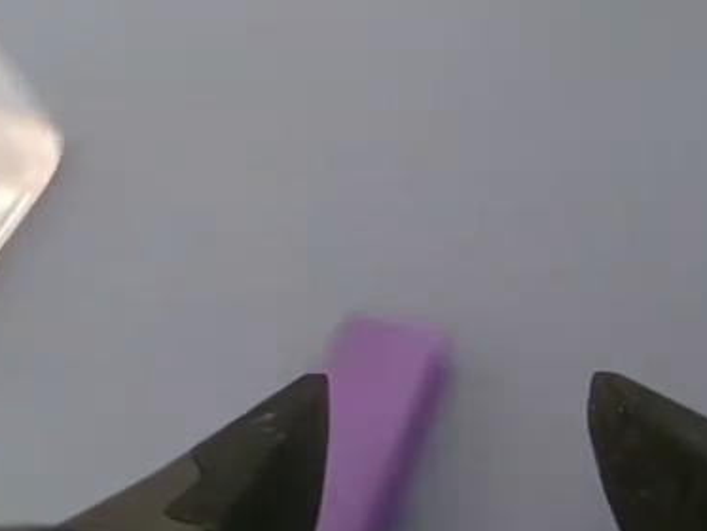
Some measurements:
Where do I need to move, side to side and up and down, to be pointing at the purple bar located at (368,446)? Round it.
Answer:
2 centimetres left, 2 centimetres down
